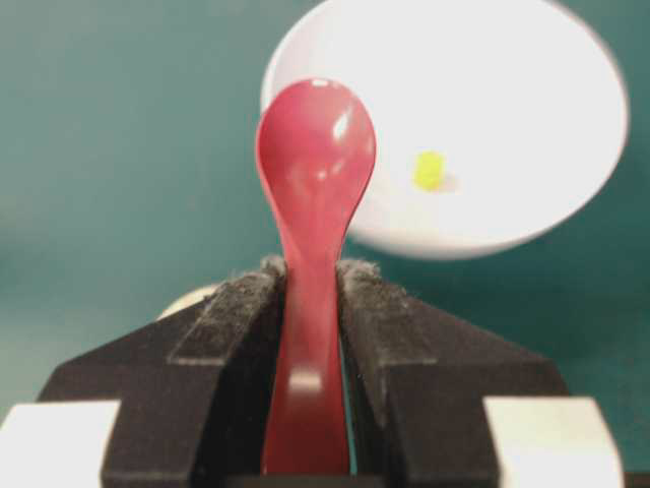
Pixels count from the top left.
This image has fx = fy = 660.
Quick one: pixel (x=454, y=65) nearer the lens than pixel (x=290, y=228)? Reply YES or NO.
NO
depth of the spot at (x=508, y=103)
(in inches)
Around 13.1 inches
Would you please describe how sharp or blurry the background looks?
The background looks blurry and out of focus.
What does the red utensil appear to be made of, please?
It appears to be made of smooth, glossy plastic.
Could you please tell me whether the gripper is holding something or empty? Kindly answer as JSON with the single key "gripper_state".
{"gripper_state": "holding something"}
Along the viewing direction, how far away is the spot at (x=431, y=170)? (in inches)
Around 12.4 inches
